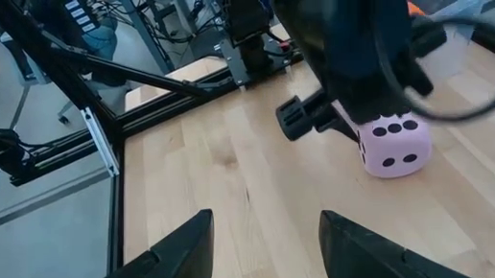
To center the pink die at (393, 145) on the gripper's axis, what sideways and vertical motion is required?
18 centimeters right / 5 centimeters down
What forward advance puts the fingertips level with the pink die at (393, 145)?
29 centimeters
